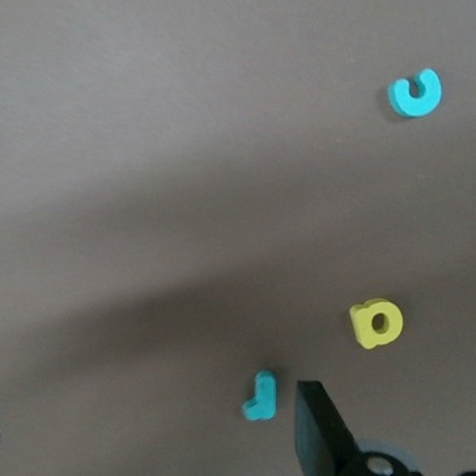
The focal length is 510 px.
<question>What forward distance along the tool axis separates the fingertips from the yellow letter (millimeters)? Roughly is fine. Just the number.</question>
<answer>110</answer>
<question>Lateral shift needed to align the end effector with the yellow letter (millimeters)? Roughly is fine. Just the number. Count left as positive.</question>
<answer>-110</answer>
